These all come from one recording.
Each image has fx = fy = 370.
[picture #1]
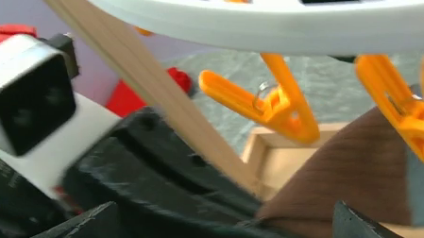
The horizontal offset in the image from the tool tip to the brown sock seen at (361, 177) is 60 mm right.
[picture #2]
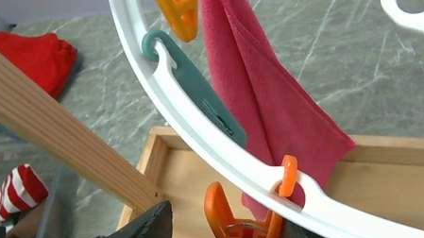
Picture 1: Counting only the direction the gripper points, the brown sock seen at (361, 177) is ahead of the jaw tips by 19 mm.
